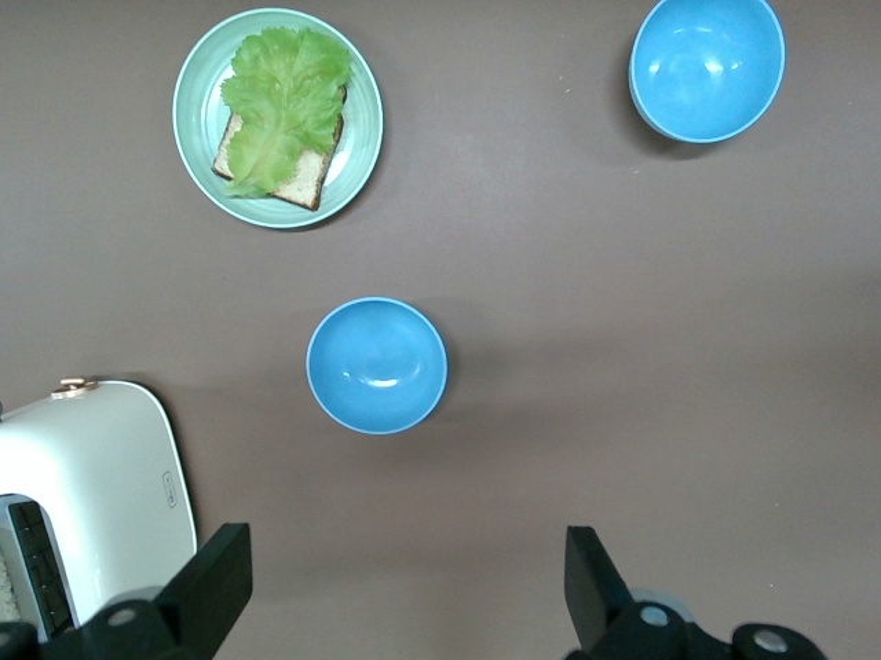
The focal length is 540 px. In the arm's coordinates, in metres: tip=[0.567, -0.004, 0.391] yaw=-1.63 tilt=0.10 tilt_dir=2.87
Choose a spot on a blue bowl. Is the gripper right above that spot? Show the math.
Blue bowl: pixel (375, 356)
Where the gripper would land: (443, 323)
Gap right in the image ≈ -0.070 m
Gap up in the image ≈ -0.030 m
Image right, in the arm's axes = (cos(yaw), sin(yaw)) = (cos(-1.63), sin(-1.63)) = (-0.059, -0.998)
Image up, in the arm's axes = (-sin(yaw), cos(yaw)) = (0.998, -0.059)
Move = gap right × image right + gap up × image up = -0.070 × (-0.059, -0.998) + (-0.030) × (0.998, -0.059) = (-0.026, 0.072) m
Goal = tip + move = (0.567, -0.004) + (-0.026, 0.072) = (0.541, 0.068) m
Length of the move = √((-0.026)² + 0.072²) = 0.077 m
Lined up (within 0.02 m)? 0.077 ≥ 0.02, so no
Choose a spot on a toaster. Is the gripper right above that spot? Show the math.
Toaster: pixel (97, 512)
Where the gripper would land: (443, 323)
Gap right in the image ≈ -0.286 m
Gap up in the image ≈ -0.128 m
Image right, in the arm's axes = (cos(yaw), sin(yaw)) = (cos(-1.63), sin(-1.63)) = (-0.059, -0.998)
Image up, in the arm's axes = (-sin(yaw), cos(yaw)) = (0.998, -0.059)
Move = gap right × image right + gap up × image up = -0.286 × (-0.059, -0.998) + (-0.128) × (0.998, -0.059) = (-0.111, 0.293) m
Goal = tip + move = (0.567, -0.004) + (-0.111, 0.293) = (0.456, 0.289) m
Length of the move = √((-0.111)² + 0.293²) = 0.313 m
Lined up (within 0.02 m)? 0.313 ≥ 0.02, so no
